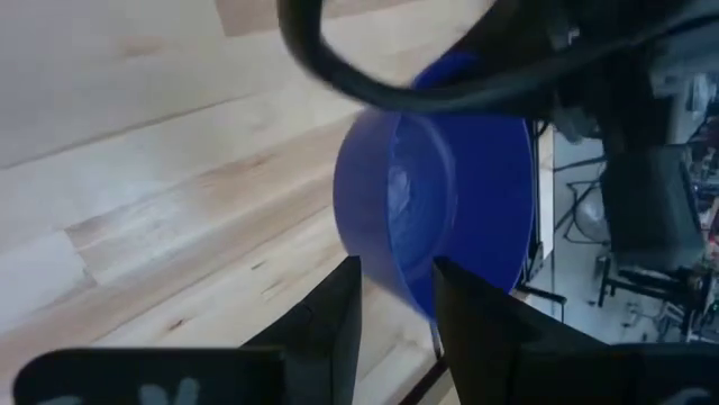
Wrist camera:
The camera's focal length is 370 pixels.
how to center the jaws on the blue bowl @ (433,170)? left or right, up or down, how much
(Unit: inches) Roughly 1.1 in to the right and 0.2 in up.
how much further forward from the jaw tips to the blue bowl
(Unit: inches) About 3.6 in along the axis.
